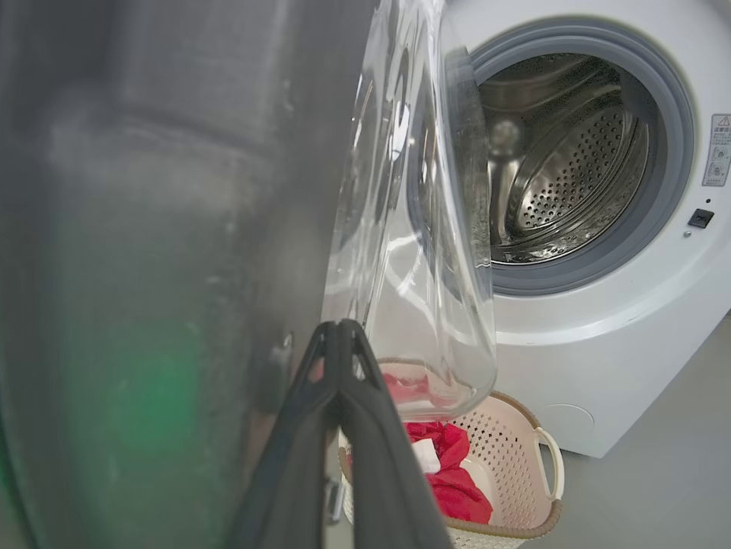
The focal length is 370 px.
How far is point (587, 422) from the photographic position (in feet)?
2.038

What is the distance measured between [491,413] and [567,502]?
7.25 inches

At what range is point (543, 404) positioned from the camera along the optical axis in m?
0.619

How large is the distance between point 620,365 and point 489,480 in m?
0.259

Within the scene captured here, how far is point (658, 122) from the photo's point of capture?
0.403m

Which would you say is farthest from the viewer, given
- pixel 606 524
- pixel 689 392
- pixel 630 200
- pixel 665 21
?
pixel 689 392

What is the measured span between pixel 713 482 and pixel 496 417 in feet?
1.439

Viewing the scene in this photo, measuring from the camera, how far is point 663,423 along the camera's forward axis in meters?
0.772

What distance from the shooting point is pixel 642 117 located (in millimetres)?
417

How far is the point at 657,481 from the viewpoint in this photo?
2.170 feet

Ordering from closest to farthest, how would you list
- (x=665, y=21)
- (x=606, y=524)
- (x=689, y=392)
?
(x=665, y=21) < (x=606, y=524) < (x=689, y=392)

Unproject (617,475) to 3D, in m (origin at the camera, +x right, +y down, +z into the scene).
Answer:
(0.427, 0.342, 0.659)

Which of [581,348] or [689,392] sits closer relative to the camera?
[581,348]

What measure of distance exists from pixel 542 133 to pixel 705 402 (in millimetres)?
694

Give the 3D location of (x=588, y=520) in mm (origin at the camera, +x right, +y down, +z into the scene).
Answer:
(339, 374, 588)

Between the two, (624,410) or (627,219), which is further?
(624,410)

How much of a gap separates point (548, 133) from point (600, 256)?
0.294 meters

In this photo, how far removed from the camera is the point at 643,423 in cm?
76.2

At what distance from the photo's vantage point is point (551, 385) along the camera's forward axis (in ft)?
1.950

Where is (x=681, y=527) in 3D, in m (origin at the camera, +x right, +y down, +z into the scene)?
(0.496, 0.397, 0.598)

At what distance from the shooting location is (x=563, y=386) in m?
0.592

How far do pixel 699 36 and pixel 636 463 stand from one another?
26.35 inches

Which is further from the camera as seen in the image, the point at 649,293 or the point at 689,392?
the point at 689,392
